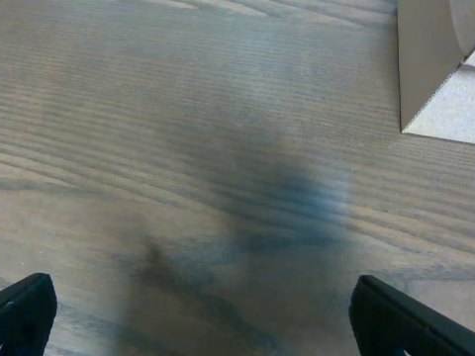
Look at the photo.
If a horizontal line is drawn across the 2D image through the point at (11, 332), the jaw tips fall above it.
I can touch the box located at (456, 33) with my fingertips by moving 130 millimetres right, 68 millimetres up and 106 millimetres forward.
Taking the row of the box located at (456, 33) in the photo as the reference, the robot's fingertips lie below it.
